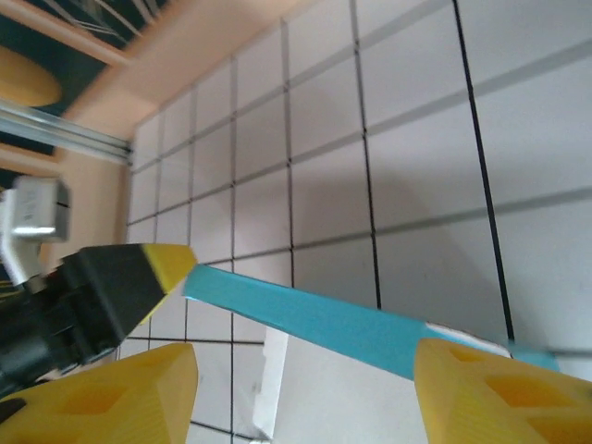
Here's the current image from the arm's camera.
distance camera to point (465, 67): 30.2 centimetres
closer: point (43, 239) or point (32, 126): point (43, 239)
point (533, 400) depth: 6.9 centimetres
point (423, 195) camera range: 31.0 centimetres
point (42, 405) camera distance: 6.3 centimetres
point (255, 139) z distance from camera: 46.9 centimetres
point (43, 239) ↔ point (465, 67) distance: 34.7 centimetres
